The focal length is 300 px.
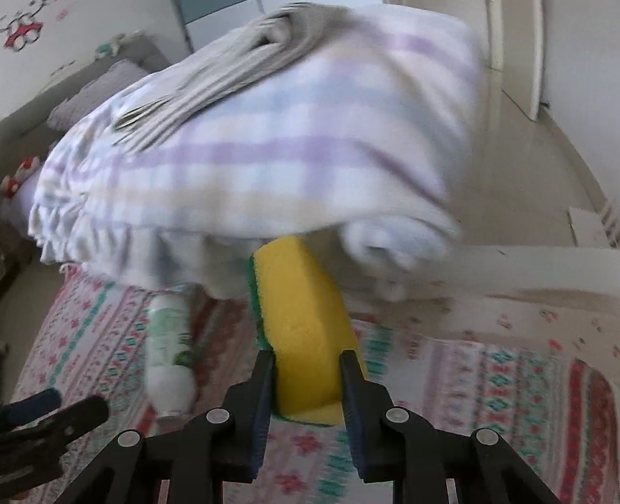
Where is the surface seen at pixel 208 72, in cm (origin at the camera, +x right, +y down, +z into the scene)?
(-6.4, -11.8, 16.1)

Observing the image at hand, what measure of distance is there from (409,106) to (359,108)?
0.026m

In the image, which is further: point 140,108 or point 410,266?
point 140,108

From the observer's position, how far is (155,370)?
18.0 centimetres

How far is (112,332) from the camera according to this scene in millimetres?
255

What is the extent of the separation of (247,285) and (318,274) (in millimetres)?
89

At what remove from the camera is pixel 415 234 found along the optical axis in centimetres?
13.4

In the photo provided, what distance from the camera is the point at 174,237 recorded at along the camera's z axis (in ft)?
0.690

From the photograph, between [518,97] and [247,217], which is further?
[518,97]

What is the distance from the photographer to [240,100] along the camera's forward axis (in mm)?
172

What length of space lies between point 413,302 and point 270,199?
0.439 ft

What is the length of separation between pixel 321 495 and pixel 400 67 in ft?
0.822

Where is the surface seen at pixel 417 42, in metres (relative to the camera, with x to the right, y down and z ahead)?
(0.065, -0.131, 0.143)

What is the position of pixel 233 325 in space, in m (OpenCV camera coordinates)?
(-0.063, 0.059, 0.236)

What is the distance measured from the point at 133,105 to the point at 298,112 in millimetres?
159

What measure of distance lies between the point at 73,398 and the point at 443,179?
0.356 metres

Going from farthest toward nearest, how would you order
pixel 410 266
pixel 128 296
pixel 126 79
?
pixel 126 79
pixel 128 296
pixel 410 266

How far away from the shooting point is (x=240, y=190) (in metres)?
0.175

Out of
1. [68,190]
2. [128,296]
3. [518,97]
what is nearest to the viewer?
[128,296]

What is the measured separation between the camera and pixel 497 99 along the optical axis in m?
1.597

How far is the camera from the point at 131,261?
0.767 feet

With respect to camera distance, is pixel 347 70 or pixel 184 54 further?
pixel 184 54

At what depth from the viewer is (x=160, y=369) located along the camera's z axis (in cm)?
18.0
